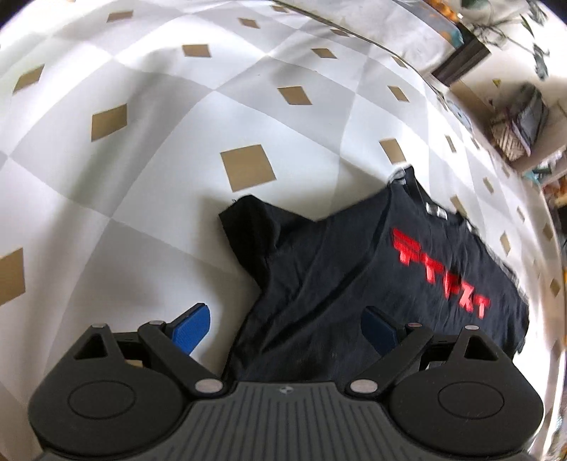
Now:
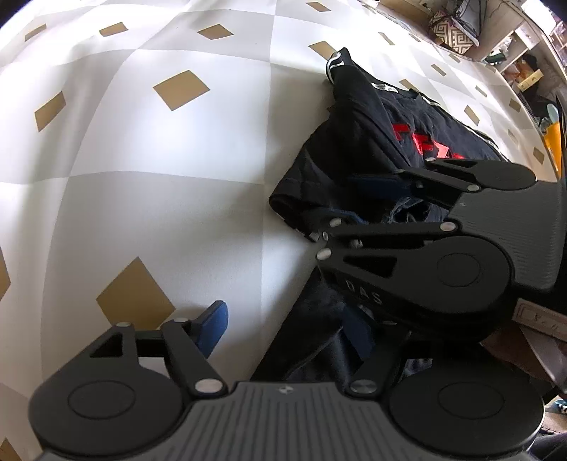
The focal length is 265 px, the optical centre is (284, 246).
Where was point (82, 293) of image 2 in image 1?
hidden
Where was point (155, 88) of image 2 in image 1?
[222, 154]
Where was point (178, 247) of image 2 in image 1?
[204, 342]
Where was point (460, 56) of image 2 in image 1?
[510, 168]
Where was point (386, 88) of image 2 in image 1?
[438, 212]
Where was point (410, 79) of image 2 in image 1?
[460, 195]
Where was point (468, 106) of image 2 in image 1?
[504, 233]
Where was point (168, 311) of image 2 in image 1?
hidden
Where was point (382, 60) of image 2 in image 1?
[441, 170]
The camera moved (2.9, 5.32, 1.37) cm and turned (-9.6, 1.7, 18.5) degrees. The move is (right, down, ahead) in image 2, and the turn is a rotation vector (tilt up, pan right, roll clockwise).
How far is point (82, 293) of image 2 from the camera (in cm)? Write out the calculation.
Same point in image 1: hidden, so can't triangulate
Depth ≈ 14.1 cm
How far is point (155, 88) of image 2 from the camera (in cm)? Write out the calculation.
Same point in image 1: (222, 154)
Lens distortion: too large to triangulate
Depth ≈ 19.4 cm
